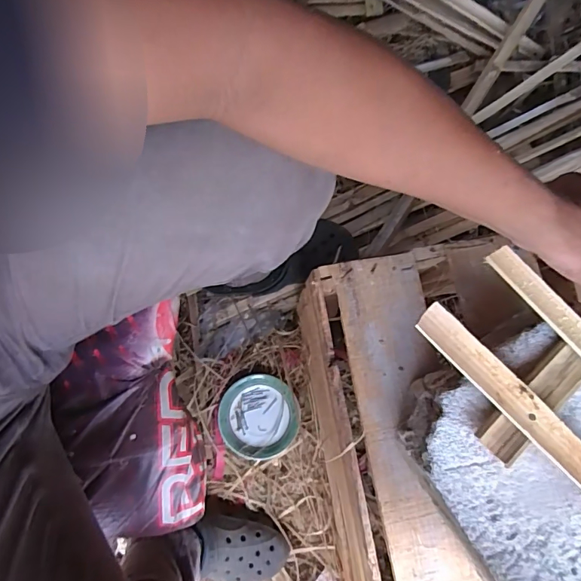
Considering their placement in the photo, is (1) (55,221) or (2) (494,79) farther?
(2) (494,79)

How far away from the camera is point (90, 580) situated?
0.338 m

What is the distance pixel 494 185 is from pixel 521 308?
0.669 feet

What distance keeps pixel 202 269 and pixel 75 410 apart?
30.6 centimetres

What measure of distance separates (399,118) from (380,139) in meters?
0.014

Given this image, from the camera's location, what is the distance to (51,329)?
383 millimetres

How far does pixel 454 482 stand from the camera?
0.339 metres

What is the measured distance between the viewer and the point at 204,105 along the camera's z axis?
0.222 metres

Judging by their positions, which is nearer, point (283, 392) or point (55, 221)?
point (55, 221)

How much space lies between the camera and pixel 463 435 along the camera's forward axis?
34.4 centimetres

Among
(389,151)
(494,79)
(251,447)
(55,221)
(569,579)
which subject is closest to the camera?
(389,151)

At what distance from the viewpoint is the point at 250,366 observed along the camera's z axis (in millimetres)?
744

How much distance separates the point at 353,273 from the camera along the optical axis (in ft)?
1.488

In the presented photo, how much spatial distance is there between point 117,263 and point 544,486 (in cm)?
36.4

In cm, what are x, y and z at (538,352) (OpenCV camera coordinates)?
(19.8, 4.9, 35.4)

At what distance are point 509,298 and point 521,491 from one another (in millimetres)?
184

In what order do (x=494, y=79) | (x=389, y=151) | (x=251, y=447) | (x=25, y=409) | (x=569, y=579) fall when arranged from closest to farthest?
(x=389, y=151), (x=569, y=579), (x=25, y=409), (x=251, y=447), (x=494, y=79)

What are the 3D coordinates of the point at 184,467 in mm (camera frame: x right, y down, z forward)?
(-132, 220, 527)

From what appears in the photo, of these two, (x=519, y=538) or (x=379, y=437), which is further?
(x=379, y=437)

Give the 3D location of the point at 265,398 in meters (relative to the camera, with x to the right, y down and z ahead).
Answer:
(-0.044, 0.186, 0.738)

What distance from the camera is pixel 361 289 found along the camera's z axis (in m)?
0.452

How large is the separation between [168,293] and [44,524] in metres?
0.225

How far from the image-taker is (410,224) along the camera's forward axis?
812mm
